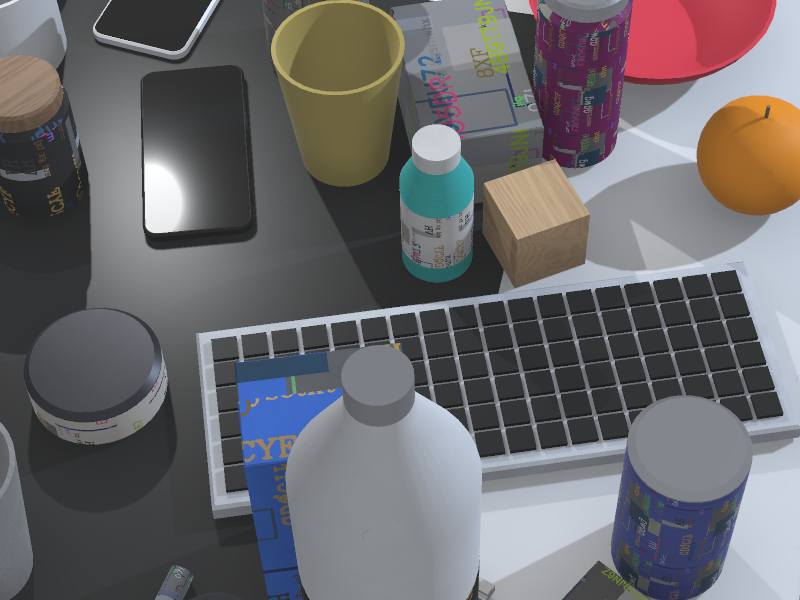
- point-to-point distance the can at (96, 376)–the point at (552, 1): 36 centimetres.
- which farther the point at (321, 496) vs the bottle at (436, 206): The bottle at (436, 206).
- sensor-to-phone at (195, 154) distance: 117 centimetres.
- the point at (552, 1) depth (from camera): 106 centimetres.
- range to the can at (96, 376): 103 centimetres.
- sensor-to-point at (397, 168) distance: 117 centimetres.
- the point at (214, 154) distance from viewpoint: 117 centimetres.
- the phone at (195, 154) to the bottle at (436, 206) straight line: 21 centimetres.
